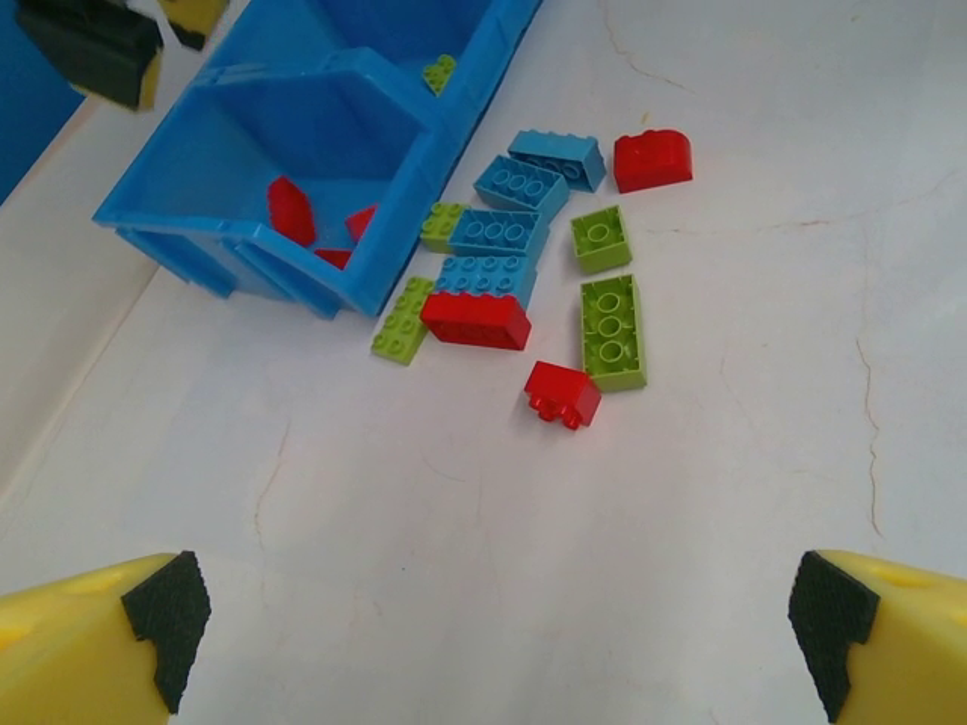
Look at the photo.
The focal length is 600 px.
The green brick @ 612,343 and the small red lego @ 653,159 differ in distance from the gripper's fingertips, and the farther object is the small red lego.
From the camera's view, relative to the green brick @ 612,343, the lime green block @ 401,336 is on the left.
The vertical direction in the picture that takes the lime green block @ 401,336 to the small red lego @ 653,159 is up.
